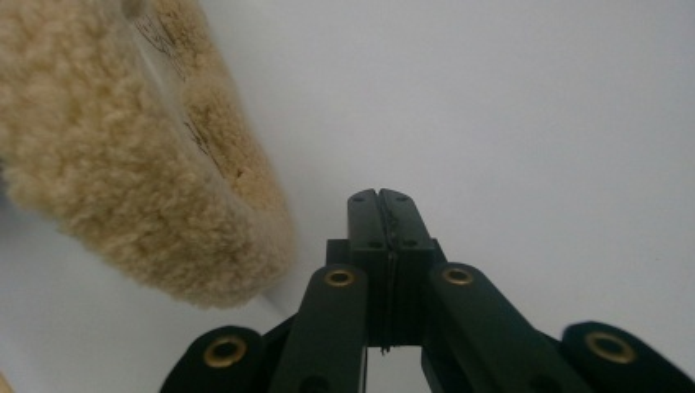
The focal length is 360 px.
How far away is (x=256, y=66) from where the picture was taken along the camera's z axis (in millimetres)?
243

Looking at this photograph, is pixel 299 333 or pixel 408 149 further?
pixel 408 149

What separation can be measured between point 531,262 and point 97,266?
0.206 m

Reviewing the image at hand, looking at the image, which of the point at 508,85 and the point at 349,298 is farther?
the point at 508,85

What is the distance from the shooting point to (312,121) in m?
0.218

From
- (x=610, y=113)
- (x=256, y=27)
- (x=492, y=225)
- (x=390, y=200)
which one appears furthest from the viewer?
(x=256, y=27)

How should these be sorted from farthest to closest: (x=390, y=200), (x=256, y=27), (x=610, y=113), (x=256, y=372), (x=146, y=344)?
(x=256, y=27)
(x=610, y=113)
(x=146, y=344)
(x=390, y=200)
(x=256, y=372)

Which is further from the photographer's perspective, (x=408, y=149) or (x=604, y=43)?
(x=604, y=43)

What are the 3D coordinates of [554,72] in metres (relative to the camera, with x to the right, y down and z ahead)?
(0.149, -0.088, 0.253)

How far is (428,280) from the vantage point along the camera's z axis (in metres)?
0.074

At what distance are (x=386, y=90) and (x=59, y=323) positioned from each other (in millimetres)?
210

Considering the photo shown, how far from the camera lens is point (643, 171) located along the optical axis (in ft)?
0.681

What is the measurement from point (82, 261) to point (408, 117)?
190 mm

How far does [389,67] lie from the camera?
0.248m

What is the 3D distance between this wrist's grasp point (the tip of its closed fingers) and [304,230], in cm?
7.3

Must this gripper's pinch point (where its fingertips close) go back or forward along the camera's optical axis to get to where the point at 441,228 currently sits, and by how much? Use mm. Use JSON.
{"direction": "forward", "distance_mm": 69}

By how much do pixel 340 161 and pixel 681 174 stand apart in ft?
0.655

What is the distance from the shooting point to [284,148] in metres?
0.206

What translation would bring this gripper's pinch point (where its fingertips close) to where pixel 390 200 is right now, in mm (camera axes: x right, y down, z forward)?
(5, -5, 1)

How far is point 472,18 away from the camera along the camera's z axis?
0.938 ft

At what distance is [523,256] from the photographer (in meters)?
0.175

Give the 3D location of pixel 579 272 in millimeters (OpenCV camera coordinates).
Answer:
(113, 37, 172)

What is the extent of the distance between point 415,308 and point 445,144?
0.483ft

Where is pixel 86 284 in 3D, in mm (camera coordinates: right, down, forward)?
(-117, 39, 158)

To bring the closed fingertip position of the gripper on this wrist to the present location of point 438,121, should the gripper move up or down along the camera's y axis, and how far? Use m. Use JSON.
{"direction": "up", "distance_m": 0.053}

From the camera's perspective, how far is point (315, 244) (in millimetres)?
174

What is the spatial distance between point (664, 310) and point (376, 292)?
0.540ft
